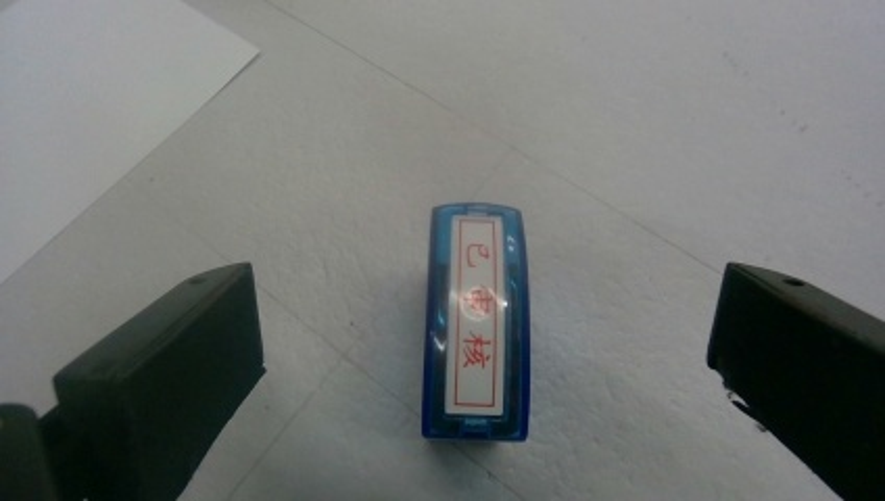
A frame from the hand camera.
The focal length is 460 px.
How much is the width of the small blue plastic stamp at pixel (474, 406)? 1.9 cm
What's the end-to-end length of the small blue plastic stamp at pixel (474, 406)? 4.6 cm
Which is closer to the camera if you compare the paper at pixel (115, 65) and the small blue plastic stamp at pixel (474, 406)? the small blue plastic stamp
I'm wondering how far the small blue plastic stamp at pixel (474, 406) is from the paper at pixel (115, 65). 19.7 cm
